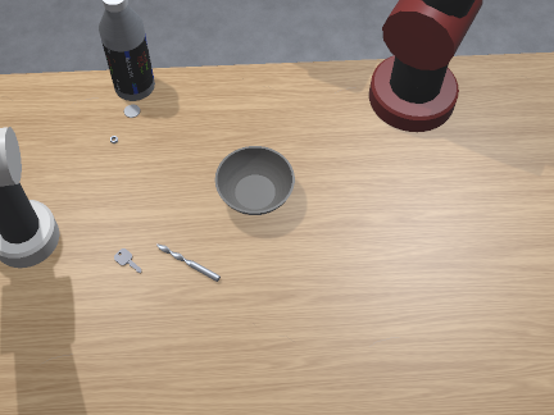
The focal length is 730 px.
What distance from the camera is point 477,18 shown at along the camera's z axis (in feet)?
7.082

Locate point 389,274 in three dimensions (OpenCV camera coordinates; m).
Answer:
(0.136, 0.081, 0.898)

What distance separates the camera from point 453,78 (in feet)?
3.313

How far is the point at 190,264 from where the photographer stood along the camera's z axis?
89.3 cm

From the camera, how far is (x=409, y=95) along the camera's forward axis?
976mm

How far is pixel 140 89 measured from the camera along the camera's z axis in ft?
3.311

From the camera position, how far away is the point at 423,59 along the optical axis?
0.887 metres

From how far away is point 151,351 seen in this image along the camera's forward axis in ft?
2.778

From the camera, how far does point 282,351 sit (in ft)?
2.785

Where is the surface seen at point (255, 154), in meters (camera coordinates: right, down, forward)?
(-0.028, -0.070, 0.953)

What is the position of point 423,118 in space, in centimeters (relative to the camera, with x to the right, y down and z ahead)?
(19.7, -12.0, 97.7)

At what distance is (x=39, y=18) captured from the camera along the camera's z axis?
2138 mm
